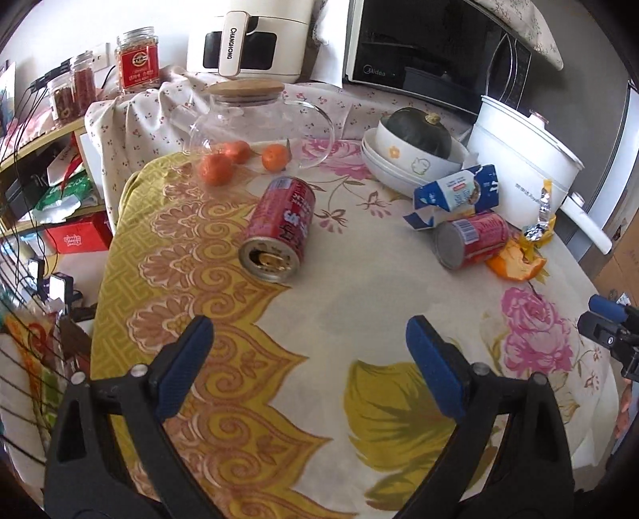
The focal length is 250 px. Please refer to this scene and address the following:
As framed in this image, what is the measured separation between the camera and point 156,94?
0.981 ft

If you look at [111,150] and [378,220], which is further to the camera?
[111,150]

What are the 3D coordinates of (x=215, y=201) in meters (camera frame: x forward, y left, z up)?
(0.261, 0.106, 0.057)

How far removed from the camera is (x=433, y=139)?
0.847ft

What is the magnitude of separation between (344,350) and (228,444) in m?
0.10

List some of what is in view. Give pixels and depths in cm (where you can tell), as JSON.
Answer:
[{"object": "glass jar", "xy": [255, 116]}, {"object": "microwave", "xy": [435, 52]}, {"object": "dark squash", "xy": [419, 133], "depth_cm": 25.9}, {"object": "red can", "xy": [277, 229], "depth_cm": 17.0}, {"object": "white appliance", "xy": [248, 38]}, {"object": "floral tablecloth", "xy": [359, 303], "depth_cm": 19.3}]

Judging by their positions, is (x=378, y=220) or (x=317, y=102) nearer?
(x=378, y=220)

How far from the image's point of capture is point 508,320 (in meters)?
0.19

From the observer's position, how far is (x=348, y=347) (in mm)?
165

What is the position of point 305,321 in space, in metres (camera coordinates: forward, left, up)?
(0.176, 0.002, -0.052)

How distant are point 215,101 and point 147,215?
0.474 ft

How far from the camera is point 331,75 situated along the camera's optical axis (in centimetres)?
36.2

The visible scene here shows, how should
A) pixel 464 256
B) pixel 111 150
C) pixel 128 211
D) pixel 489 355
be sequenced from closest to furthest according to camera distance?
1. pixel 489 355
2. pixel 464 256
3. pixel 128 211
4. pixel 111 150

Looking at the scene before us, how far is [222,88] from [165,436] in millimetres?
270

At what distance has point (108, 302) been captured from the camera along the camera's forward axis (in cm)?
15.6

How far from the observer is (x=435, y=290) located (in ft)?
0.69

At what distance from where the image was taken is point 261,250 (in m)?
0.18

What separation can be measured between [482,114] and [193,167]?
1.487 feet
